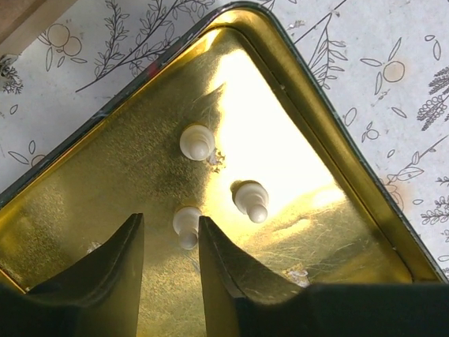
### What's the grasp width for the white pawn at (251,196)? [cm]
Somewhere near 1.5 centimetres.

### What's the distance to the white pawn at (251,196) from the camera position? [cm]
15.6 centimetres, roughly.

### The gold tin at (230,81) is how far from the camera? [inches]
About 5.9 inches.

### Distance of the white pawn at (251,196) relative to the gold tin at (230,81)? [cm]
Close to 5.2 centimetres.

